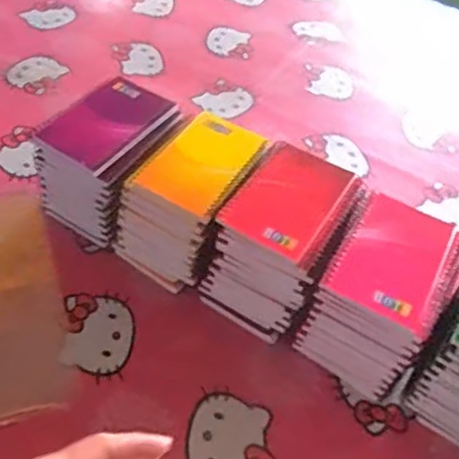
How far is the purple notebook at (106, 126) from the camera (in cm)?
64.8
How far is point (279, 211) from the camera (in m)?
0.58
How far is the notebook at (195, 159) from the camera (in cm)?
61.3
